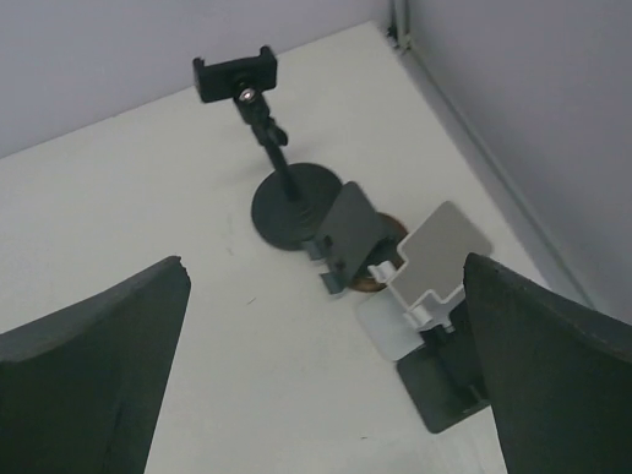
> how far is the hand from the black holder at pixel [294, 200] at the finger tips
The gap is 15.3 inches.
